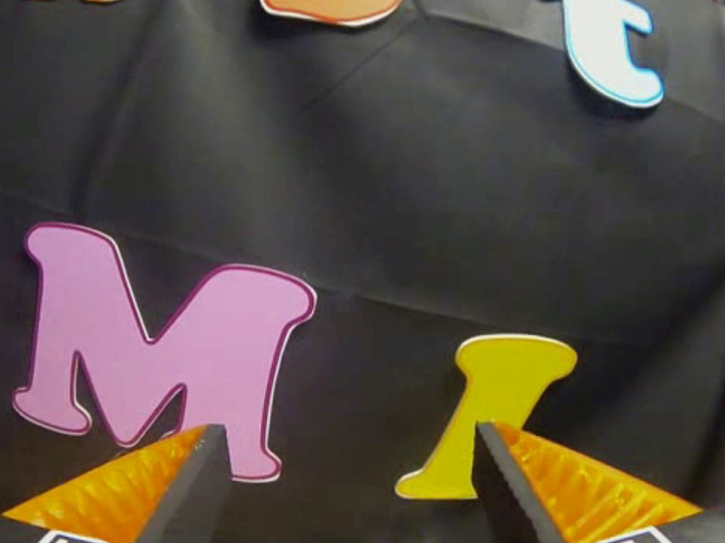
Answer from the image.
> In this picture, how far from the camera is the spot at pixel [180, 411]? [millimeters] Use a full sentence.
From the lens, the spot at pixel [180, 411] is about 530 mm away.
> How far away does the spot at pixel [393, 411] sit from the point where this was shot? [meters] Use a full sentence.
The spot at pixel [393, 411] sits 0.570 m from the camera.
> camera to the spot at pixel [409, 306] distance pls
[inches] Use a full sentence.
The camera sees the spot at pixel [409, 306] at a depth of 21.8 in.
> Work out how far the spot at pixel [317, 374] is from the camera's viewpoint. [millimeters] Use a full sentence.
The camera is separated from the spot at pixel [317, 374] by 551 mm.
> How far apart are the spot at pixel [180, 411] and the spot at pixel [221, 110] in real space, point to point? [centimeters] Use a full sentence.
The vector from the spot at pixel [180, 411] to the spot at pixel [221, 110] has a length of 40.2 cm.
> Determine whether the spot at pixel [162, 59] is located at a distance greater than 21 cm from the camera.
Yes.
